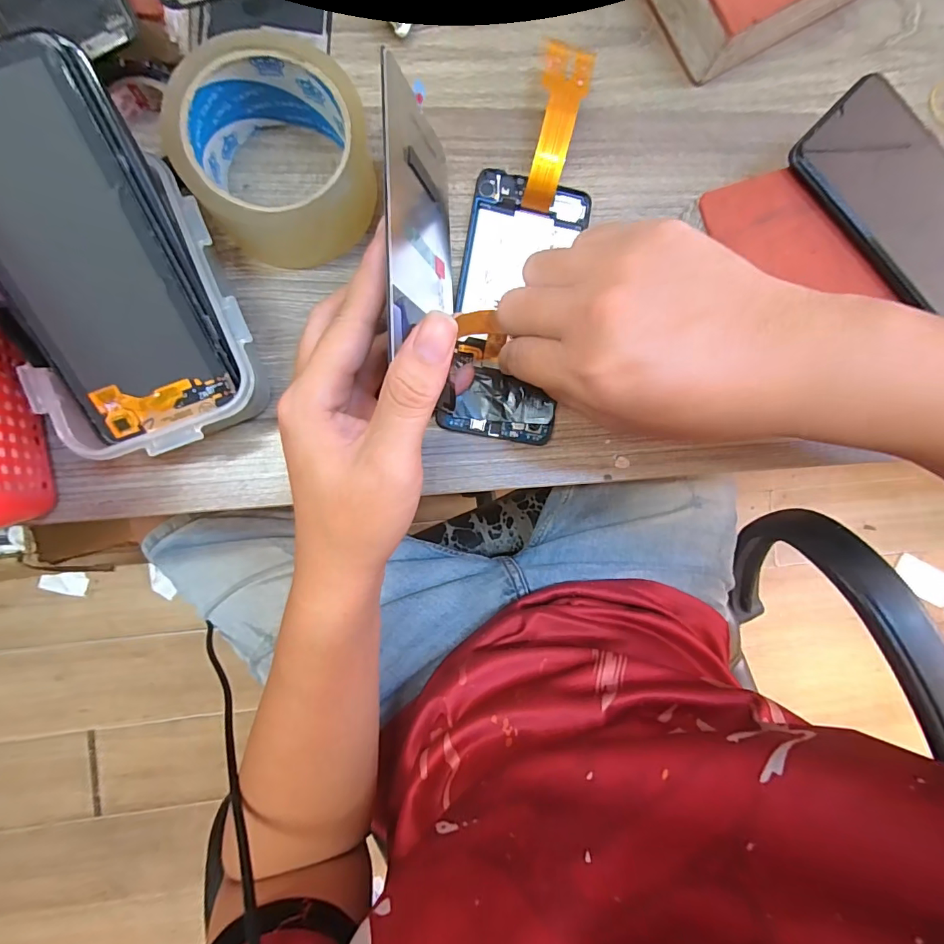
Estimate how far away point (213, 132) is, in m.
0.22
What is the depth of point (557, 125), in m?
0.27
